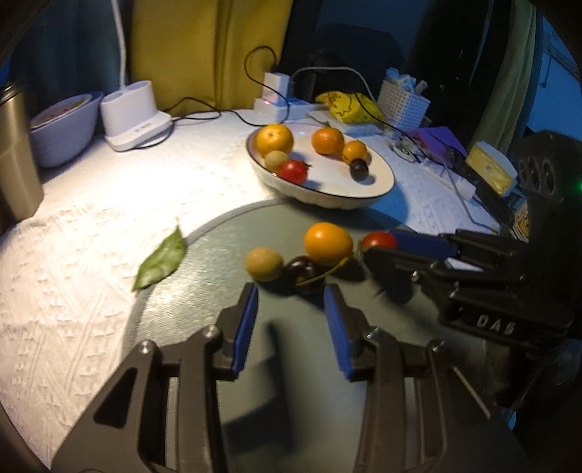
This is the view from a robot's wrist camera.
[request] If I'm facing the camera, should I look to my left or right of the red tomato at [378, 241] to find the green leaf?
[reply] right
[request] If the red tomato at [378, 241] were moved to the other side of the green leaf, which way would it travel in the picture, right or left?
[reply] left
